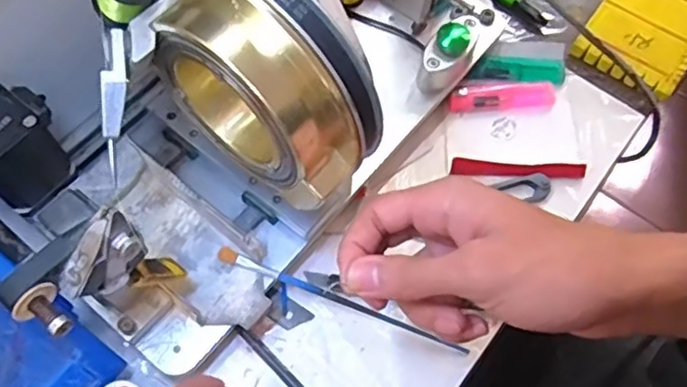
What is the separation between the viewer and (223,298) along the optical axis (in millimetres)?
376

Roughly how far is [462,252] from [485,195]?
0.029 meters

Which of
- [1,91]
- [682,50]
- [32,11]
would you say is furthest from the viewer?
[682,50]

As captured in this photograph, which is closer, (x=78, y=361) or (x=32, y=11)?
(x=78, y=361)

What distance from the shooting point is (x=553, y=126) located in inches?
18.19

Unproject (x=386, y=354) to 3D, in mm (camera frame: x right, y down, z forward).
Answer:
(27, 100, 389)

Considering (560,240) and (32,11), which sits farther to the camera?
(32,11)

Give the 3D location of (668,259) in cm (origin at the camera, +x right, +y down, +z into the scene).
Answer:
(13.1, 2.7, 25.3)

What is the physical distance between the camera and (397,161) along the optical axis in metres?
0.443

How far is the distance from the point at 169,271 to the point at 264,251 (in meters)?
0.070

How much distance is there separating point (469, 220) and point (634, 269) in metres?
0.067

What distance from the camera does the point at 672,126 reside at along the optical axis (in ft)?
3.907

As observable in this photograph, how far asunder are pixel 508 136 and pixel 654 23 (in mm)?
153

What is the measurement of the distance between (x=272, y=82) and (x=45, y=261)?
124 mm

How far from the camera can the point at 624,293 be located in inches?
9.73

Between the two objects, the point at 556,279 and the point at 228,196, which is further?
the point at 228,196

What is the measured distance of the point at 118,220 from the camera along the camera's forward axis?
267mm

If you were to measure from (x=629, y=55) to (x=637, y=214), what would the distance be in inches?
29.93

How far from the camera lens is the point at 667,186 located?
1.161 m

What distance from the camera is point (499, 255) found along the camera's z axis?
0.253 meters

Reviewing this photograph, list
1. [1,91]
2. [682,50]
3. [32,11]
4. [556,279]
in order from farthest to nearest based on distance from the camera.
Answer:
[682,50]
[32,11]
[1,91]
[556,279]

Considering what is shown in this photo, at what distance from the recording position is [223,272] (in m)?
0.384

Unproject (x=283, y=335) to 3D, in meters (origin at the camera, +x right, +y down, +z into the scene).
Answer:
(-0.037, 0.088, 0.392)
